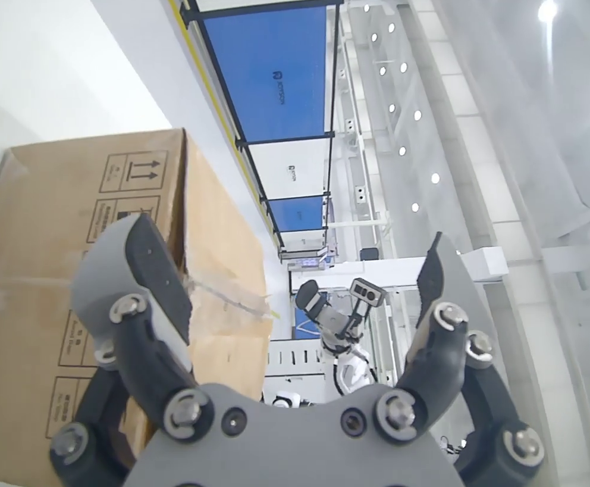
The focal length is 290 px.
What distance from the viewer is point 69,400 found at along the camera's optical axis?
0.161 m

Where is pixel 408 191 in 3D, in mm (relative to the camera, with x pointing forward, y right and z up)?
(7290, 2947, 1354)

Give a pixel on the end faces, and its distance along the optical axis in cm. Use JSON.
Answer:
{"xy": [136, 175], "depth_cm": 21.1}

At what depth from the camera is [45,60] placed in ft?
0.844

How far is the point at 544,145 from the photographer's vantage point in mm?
4803

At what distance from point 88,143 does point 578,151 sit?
6410 millimetres

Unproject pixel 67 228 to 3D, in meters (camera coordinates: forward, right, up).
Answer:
(0.199, -0.165, 0.010)

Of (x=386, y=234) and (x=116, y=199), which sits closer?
(x=116, y=199)

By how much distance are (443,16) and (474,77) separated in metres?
1.837

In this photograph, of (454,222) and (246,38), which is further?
(454,222)

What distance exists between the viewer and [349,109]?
23.601 ft

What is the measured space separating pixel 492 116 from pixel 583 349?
472.5 centimetres

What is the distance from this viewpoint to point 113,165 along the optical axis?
0.707 feet

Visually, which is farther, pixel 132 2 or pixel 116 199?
pixel 132 2

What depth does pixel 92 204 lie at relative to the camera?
204 millimetres

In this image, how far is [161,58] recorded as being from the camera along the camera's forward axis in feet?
5.563

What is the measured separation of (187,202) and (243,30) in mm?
2471

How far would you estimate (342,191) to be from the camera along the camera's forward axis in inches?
280.96
